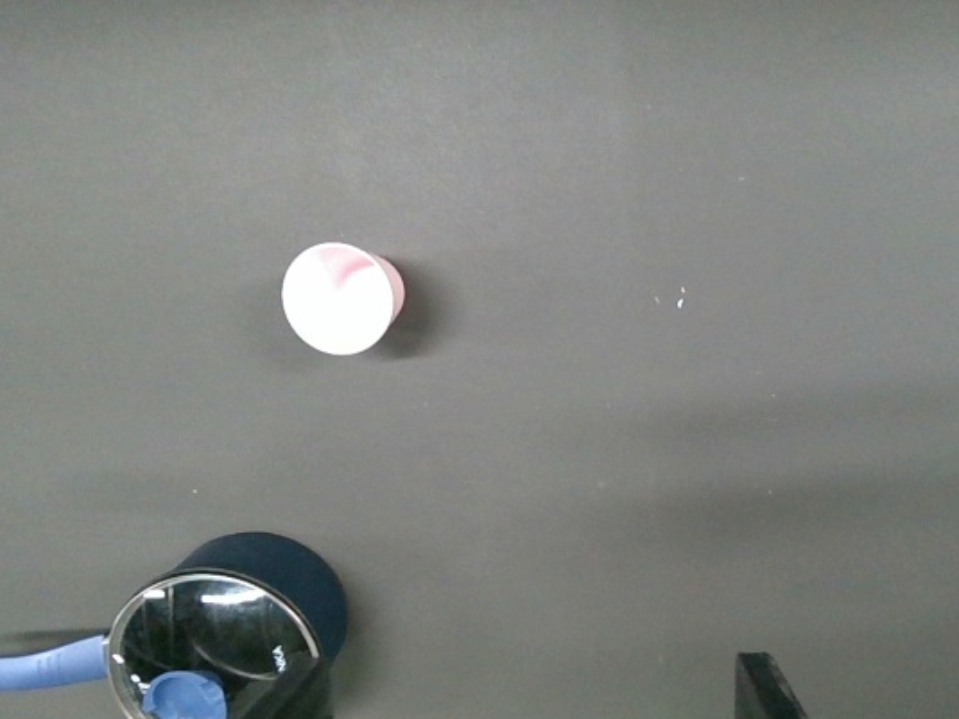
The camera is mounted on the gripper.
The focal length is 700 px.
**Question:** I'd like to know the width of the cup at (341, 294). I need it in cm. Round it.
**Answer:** approx. 8 cm

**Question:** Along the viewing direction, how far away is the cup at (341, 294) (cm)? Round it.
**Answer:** approx. 50 cm

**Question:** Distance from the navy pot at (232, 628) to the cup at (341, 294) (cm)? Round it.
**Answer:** approx. 29 cm

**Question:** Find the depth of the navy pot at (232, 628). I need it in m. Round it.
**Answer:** approx. 0.57 m

